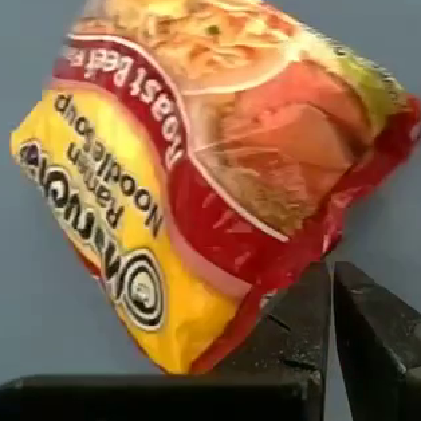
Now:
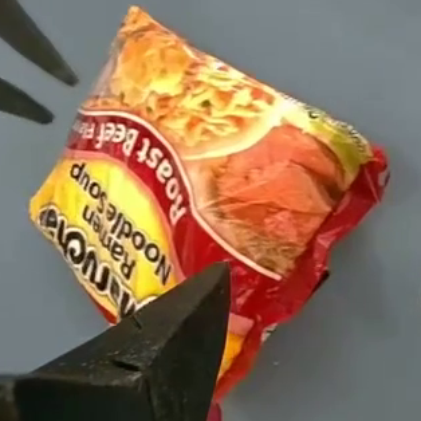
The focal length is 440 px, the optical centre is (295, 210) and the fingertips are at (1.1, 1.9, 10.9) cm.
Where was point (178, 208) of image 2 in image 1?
[175, 150]
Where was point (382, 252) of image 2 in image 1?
[403, 218]
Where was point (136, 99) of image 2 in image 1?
[132, 22]
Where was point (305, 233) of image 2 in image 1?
[318, 191]
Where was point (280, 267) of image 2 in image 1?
[287, 227]
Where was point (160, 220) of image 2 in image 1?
[154, 164]
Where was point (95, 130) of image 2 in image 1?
[85, 57]
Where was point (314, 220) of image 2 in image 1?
[330, 176]
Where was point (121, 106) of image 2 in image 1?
[115, 30]
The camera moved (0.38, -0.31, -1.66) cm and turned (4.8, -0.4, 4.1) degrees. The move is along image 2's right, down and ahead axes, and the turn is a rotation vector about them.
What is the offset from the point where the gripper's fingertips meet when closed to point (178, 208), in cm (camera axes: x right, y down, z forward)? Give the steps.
In image 1: (175, 150)
Lens distortion: small
With the camera's turn undone = (175, 150) rotated by (-4.8, 0.4, -4.1) degrees = (176, 196)
Parallax in y = 196 - 208 = -12 px
Pixels from centre = 196 - 210 = -14 px
Depth = (focal length * move down - pixels from centre * move ahead) / parallax = (440 * (-0.31) - (-14) * (-1.66)) / (-12) = (-136.4 - 23.24) / (-12) = -159.64 / (-12) = 13.3 cm
Right of the camera = (x - centre x) * depth / focal length = (178 - 295) * 13.3 / 440 = -3.5 cm
Down from the camera = (y - centre y) * depth / focal length = (208 - 210) * 13.3 / 440 = -0.1 cm
From the fingertips = (right, down, depth) - fingertips = (-3.5, -0.1, 13.3) - (1.1, 1.9, 10.9) = (-4.6, -2.0, 2.4) cm
Would the fingertips close on that exact spot? no
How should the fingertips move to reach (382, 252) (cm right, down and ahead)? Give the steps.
In image 1: (403, 218)
Lens distortion: small
With the camera's turn undone = (403, 218) rotated by (-4.8, 0.4, -4.1) degrees = (408, 247)
Parallax in x = 408 - 382 = 26 px
Pixels from centre = 408 - 295 = 113 px
Depth = (focal length * move right - pixels from centre * move ahead) / parallax = (440 * 0.38 - 113 * (-1.66)) / 26 = (167.2 - (-187.58)) / 26 = 354.78 / 26 = 13.6 cm
Right of the camera = (x - centre x) * depth / focal length = (382 - 295) * 13.6 / 440 = 2.7 cm
Down from the camera = (y - centre y) * depth / focal length = (252 - 210) * 13.6 / 440 = 1.3 cm
From the fingertips = (right, down, depth) - fingertips = (2.7, 1.3, 13.6) - (1.1, 1.9, 10.9) = (1.6, -0.6, 2.7) cm
Would the fingertips close on that exact spot? no
